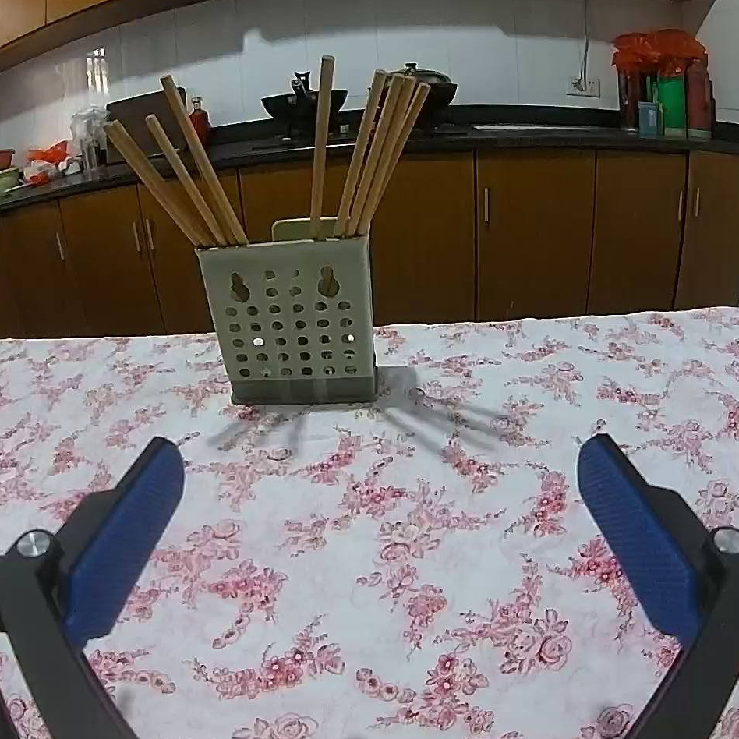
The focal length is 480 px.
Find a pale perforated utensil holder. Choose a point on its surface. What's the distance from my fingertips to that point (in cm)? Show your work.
Where the fingertips would meet: at (385, 442), depth: about 12.9 cm
Pale perforated utensil holder: at (291, 305), depth: about 37.0 cm
Ahead = object depth - fingertip depth = 37.0 - 12.9 = 24.1 cm
Right of the fingertips: about -7.1 cm
Down from the fingertips: about -4.0 cm
Straight-line distance = sqrt(ahead^2 + right^2 + down^2) = sqrt(24.1^2 + (-7.1)^2 + (-4.0)^2) = 25.4 cm
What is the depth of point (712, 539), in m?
0.066
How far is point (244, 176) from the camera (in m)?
1.487
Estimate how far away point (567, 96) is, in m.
1.878
